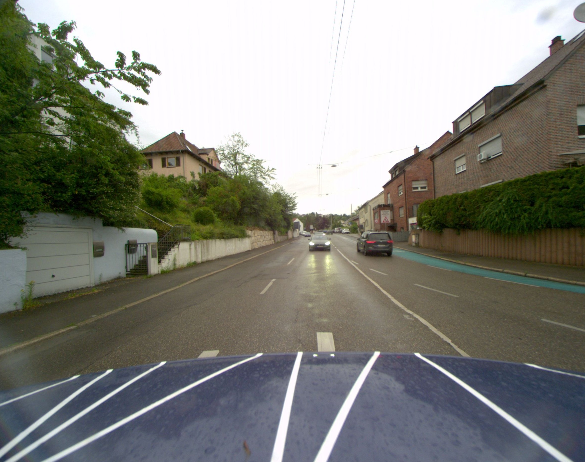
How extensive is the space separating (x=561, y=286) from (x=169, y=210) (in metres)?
18.9

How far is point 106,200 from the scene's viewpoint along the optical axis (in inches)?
340

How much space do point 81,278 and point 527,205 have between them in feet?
59.6

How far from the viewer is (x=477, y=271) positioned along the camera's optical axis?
9.56 metres

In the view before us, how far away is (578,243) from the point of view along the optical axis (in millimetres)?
8673

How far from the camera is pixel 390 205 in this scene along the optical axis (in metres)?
32.7

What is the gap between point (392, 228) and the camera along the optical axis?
32.6 metres

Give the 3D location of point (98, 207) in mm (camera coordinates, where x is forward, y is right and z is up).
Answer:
(8195, -6701, 787)

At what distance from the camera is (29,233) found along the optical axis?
6.92 meters

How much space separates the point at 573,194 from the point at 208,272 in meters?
15.8

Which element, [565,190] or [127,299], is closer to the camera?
[127,299]

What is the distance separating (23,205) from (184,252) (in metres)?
7.27

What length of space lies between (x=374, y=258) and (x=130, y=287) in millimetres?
12600

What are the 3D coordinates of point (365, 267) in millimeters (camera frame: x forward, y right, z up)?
(10925, 3599, -1787)

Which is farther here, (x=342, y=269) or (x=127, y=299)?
(x=342, y=269)

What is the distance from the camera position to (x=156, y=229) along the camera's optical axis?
1329 centimetres

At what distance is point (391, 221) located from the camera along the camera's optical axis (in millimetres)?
32643

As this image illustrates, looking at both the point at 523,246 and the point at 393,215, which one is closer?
the point at 523,246

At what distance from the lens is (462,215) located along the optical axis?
515 inches

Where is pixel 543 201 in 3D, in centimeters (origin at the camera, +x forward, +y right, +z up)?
(931, 1064, 124)

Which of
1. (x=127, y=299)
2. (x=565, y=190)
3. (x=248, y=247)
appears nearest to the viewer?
(x=127, y=299)

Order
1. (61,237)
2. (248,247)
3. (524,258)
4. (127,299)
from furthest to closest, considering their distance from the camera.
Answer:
1. (248,247)
2. (524,258)
3. (61,237)
4. (127,299)

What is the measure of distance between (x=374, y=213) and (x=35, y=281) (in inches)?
1422
